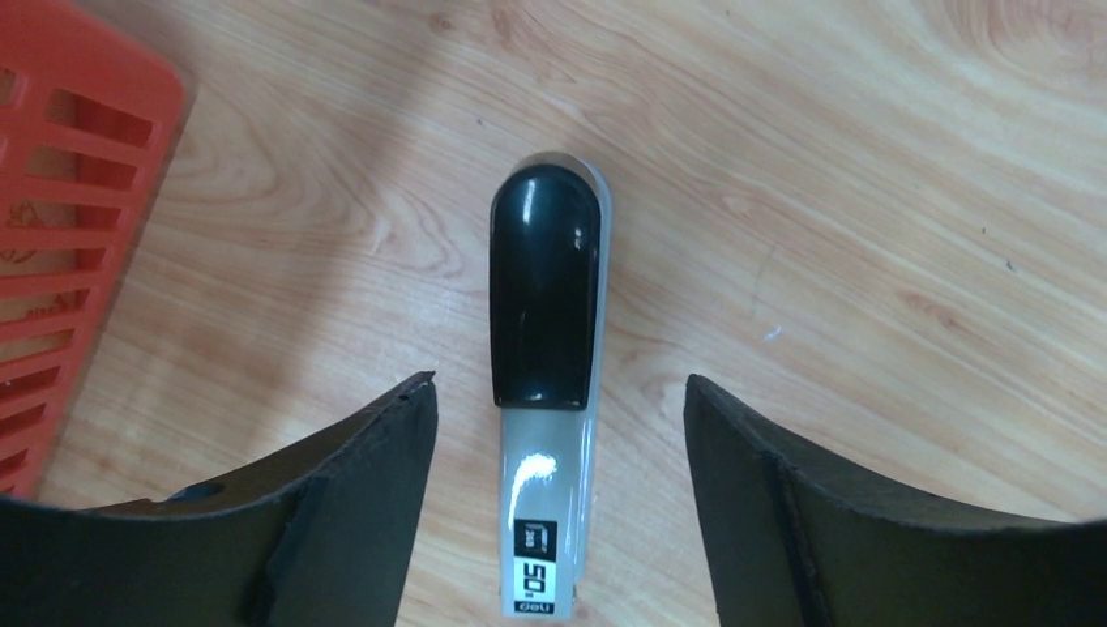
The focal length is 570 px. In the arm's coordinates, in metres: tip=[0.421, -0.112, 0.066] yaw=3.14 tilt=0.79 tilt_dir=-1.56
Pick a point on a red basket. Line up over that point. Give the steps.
Red basket: pixel (90, 92)
Where the gripper would land: (558, 384)
Offset right in the picture ≈ -0.121 m
Offset up in the picture ≈ 0.074 m
Picture right, in the arm's axes = (cos(yaw), sin(yaw)) = (cos(3.14), sin(3.14)) = (-1.000, 0.002)
Picture up, in the arm's axes = (-sin(yaw), cos(yaw)) = (-0.002, -1.000)
Move = offset right × picture right + offset up × picture up = -0.121 × (-1.000, 0.002) + 0.074 × (-0.002, -1.000) = (0.121, -0.074) m
Goal = tip + move = (0.421, -0.112) + (0.121, -0.074) = (0.542, -0.186) m
Distance to move = √(0.121² + (-0.074)²) = 0.142 m
Lined up before moving (within 0.02 m)? 0.142 ≥ 0.02, so no
